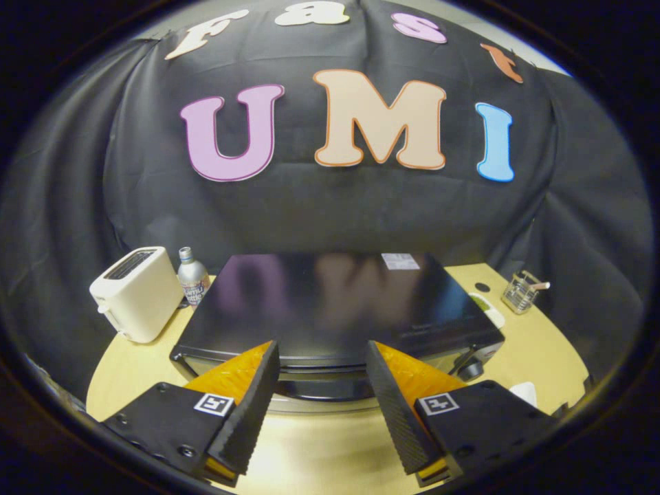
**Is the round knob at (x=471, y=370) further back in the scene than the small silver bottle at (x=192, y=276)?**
no

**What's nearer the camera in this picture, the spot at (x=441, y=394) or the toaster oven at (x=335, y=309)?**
the spot at (x=441, y=394)

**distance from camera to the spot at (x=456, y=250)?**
67.3 cm

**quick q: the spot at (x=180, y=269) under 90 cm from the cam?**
yes

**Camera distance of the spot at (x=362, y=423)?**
22.8 cm

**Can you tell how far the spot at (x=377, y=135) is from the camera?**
49.1 cm

